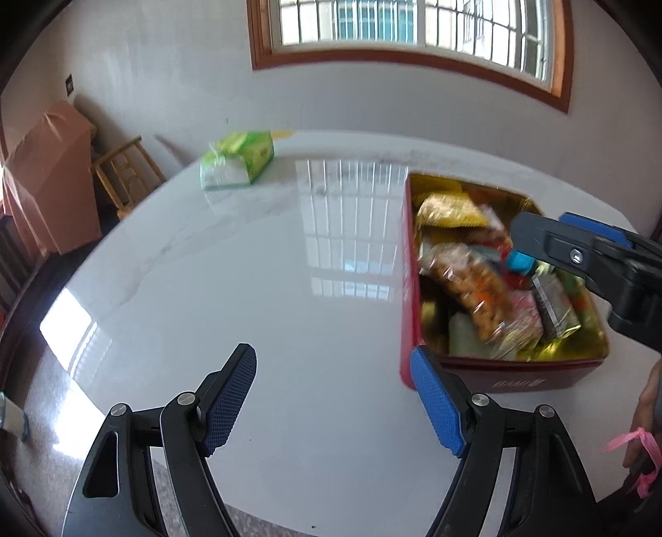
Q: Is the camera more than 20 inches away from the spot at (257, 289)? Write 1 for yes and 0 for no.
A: 0
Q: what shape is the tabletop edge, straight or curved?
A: Curved
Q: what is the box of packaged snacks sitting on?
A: The box is sitting on the glossy white table.
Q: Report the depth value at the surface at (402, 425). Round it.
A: 6 inches
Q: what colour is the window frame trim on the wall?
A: Brown
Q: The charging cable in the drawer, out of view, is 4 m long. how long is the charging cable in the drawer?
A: 4 m
